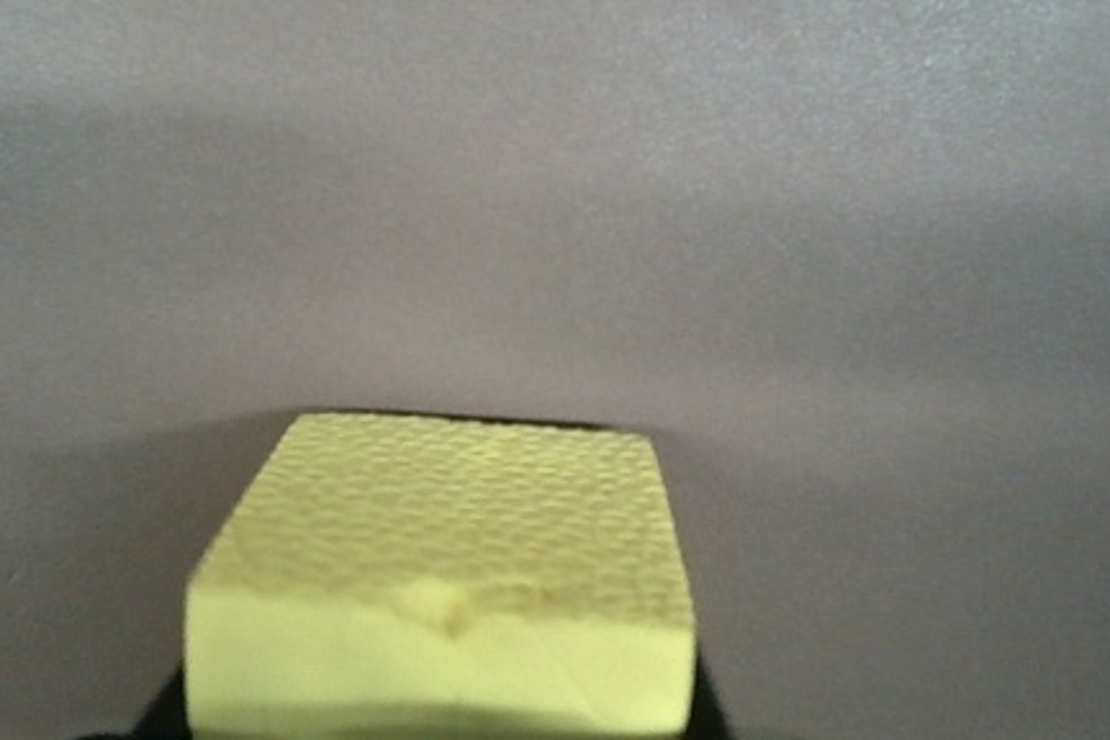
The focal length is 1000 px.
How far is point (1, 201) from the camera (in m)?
0.158
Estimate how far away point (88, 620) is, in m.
0.174
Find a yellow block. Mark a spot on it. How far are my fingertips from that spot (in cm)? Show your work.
Where the fingertips would meet: at (451, 698), depth ≈ 16.4 cm
Yellow block: at (440, 620), depth ≈ 11.7 cm
Ahead = object depth - fingertip depth = 11.7 - 16.4 = -4.7 cm
Right of the fingertips ≈ 0.2 cm
Down from the fingertips ≈ -2.7 cm
Distance = √(ahead² + right² + down²) = √((-4.7)² + 0.2² + (-2.7)²) = 5.4 cm
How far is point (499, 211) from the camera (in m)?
0.165
